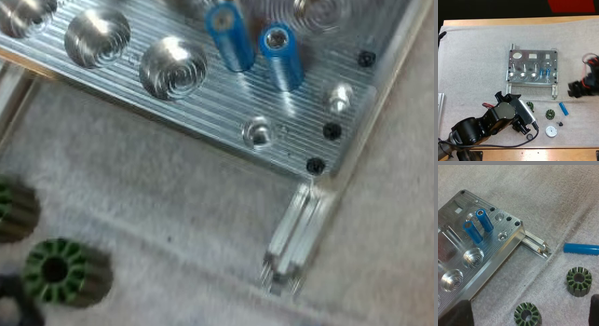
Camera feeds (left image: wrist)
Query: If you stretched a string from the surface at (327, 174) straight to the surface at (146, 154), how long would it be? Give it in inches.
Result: ~5.5 inches
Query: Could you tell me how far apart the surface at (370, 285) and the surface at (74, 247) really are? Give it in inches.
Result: ~7.0 inches
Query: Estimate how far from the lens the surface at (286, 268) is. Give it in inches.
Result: ~15.1 inches
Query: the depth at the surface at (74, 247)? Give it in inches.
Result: ~15.7 inches
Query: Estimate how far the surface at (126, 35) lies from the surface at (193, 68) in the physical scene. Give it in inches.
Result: ~1.9 inches
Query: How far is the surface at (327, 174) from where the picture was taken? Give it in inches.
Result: ~14.0 inches
